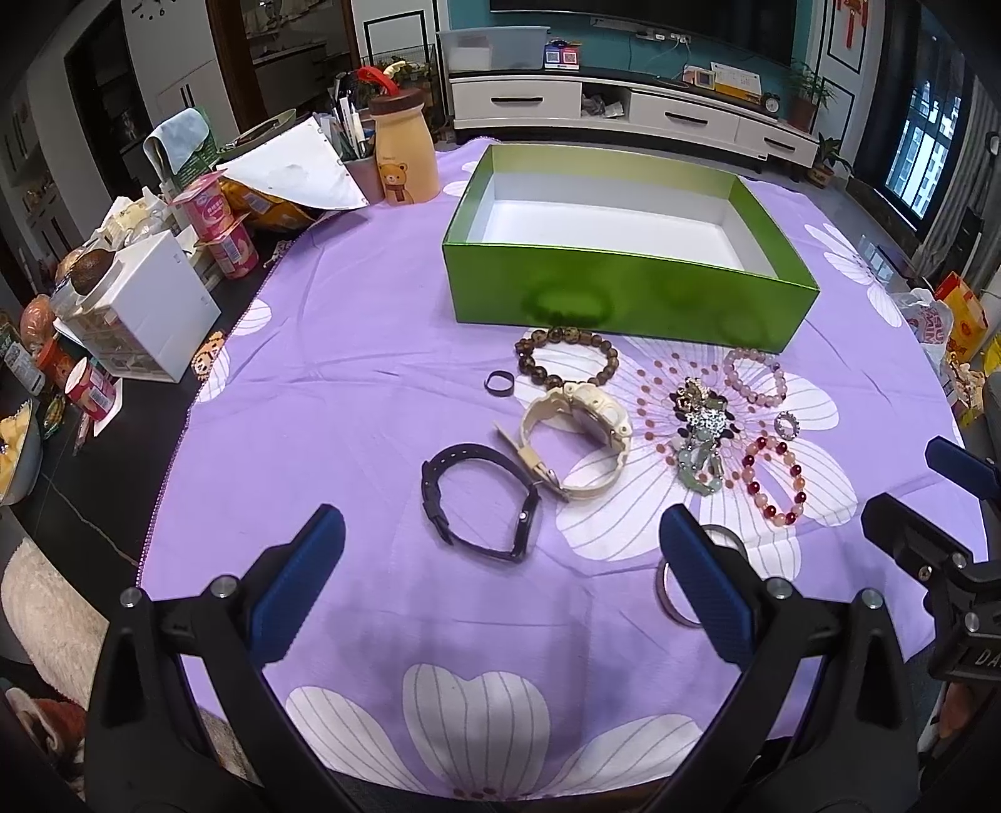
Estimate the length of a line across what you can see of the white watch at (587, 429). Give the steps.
Physical size: about 6.0 cm
Endpoints: (531, 472), (621, 404)
Size in pixels = sqrt((621 - 531)^2 + (472 - 404)^2) = 113 px
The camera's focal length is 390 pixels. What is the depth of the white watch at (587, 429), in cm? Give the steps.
Distance = focal length * physical size / size in pixels = 390 * 6.0 / 113 = 20.7 cm
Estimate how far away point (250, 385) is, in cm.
26.7
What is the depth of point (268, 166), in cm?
35.1
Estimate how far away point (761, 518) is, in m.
0.19
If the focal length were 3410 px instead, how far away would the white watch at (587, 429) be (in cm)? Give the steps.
Distance = focal length * physical size / size in pixels = 3410 * 6.0 / 113 = 181.1 cm
